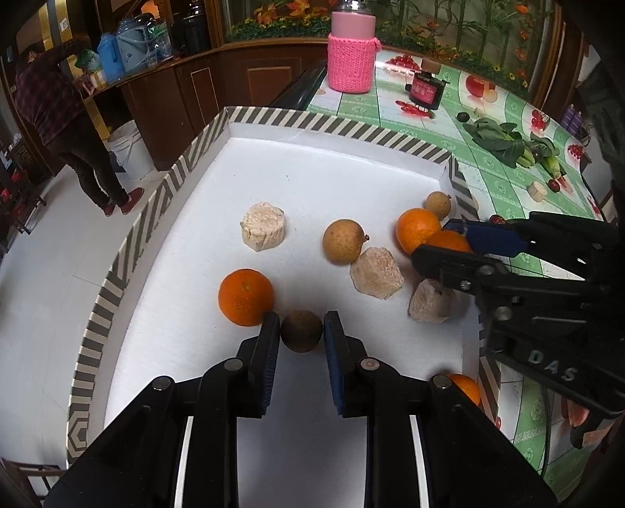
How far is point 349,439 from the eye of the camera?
3.95 inches

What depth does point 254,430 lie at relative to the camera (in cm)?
10.2

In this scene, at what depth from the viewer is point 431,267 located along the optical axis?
0.113 m

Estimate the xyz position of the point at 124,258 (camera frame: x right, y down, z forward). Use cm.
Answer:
(-10.1, 0.1, 11.1)

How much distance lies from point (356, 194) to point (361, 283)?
81 millimetres

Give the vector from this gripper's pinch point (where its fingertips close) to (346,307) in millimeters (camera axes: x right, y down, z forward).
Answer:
(27, -4, 9)

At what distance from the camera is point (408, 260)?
0.156 metres

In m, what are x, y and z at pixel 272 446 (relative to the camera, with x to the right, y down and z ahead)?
(-0.015, 0.100, 0.097)

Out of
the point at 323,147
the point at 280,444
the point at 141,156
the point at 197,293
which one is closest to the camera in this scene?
the point at 280,444

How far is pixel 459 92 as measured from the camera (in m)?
0.350

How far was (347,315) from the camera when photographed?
13.7 cm

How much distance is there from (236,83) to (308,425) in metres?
1.398

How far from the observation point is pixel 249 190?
0.181 m

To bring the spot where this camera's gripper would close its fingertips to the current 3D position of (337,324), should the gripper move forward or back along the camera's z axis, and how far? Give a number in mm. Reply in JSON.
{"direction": "back", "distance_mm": 24}

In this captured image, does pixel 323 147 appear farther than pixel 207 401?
Yes

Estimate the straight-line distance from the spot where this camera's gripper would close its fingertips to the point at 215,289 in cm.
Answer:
5.5

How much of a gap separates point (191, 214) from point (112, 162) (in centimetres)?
196.6

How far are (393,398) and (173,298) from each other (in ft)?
0.432

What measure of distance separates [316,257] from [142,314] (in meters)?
0.120

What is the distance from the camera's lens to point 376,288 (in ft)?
0.448

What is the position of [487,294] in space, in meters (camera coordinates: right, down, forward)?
(0.071, 0.015, 0.071)

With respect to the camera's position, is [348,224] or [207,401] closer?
[207,401]

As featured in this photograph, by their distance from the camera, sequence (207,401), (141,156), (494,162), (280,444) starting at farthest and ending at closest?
(141,156)
(494,162)
(280,444)
(207,401)

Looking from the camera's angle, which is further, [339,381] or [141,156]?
[141,156]

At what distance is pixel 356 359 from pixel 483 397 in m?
0.093

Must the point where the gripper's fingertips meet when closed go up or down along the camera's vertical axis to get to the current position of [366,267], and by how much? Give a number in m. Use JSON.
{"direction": "up", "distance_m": 0.028}

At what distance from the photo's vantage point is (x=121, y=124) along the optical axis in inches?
48.19
